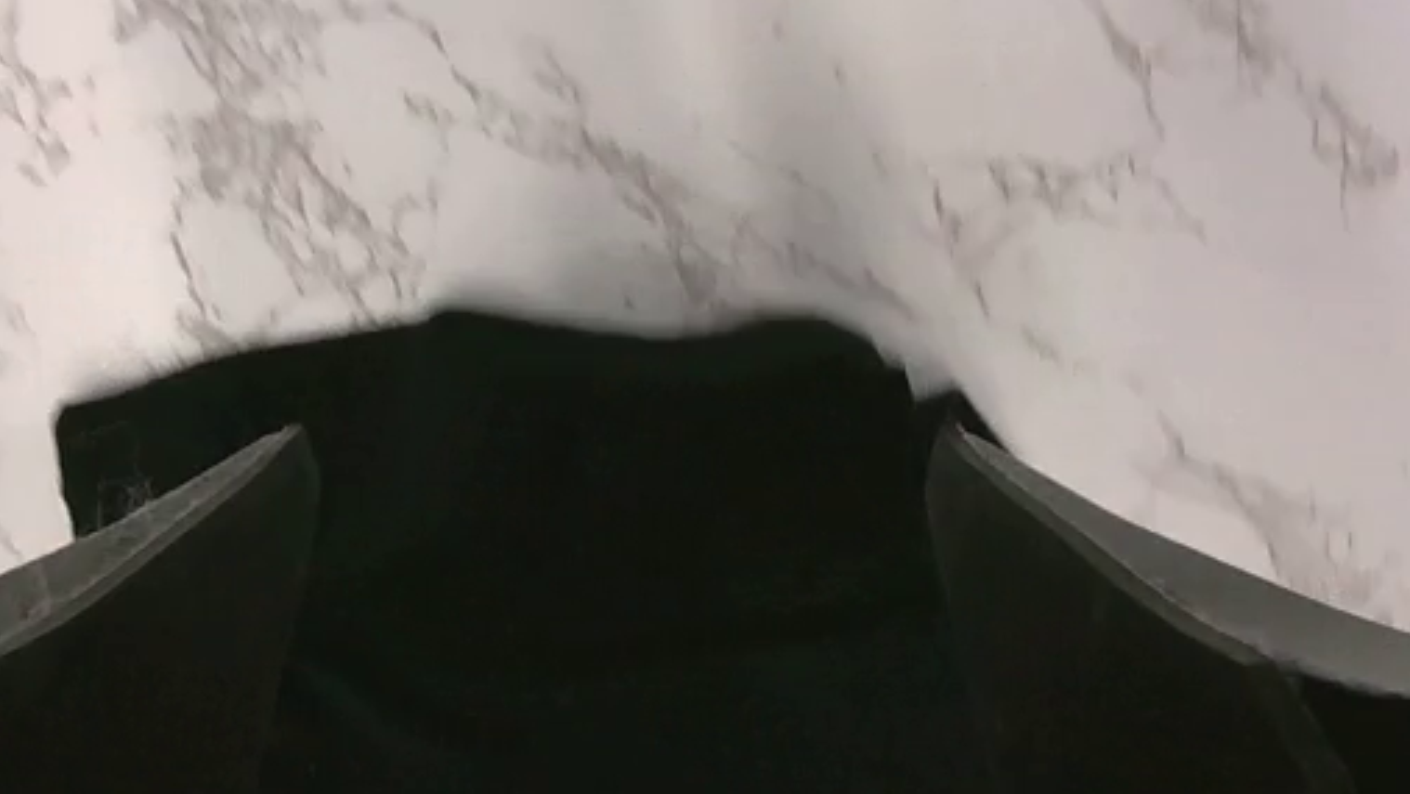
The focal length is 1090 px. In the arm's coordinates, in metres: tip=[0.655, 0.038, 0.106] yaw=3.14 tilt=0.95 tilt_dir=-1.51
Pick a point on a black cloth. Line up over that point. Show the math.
Black cloth: at (622, 714)
Going straight down, the gripper lands at: (655, 442)
Offset right in the picture: about -0.008 m
Offset up in the picture: about -0.057 m
Picture right, in the arm's axes = (cos(yaw), sin(yaw)) = (cos(3.14), sin(3.14)) = (-1.000, 0.002)
Picture up, in the arm's axes = (-sin(yaw), cos(yaw)) = (-0.002, -1.000)
Move = offset right * picture right + offset up * picture up = -0.008 * (-1.000, 0.002) + (-0.057) * (-0.002, -1.000) = (0.008, 0.057) m
New position = tip + move = (0.655, 0.038) + (0.008, 0.057) = (0.663, 0.095) m
Distance to move = sqrt(0.008^2 + 0.057^2) = 0.058 m
Lined up already (within 0.02 m)? 0.058 >= 0.02, so no
